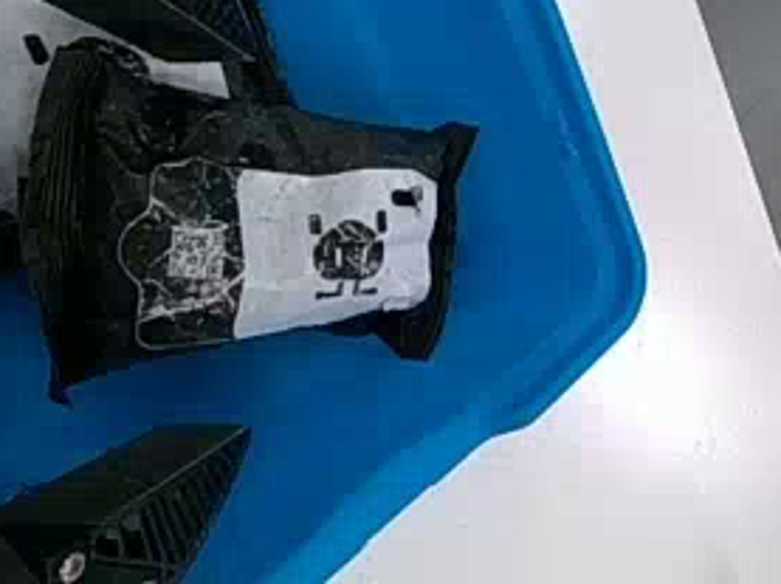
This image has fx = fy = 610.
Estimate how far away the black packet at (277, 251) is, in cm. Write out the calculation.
Actual size ≈ 12.5 cm
Edges: (23, 211), (449, 279)
Apparent size = sqrt((449 - 23)^2 + (279 - 211)^2) = 431 px
Distance from the camera = focal length * actual size / apparent size = 610 * 12.5 / 431 = 17.7 cm
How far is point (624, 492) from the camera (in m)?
0.328
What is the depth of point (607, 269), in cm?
21.7
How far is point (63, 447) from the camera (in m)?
0.186
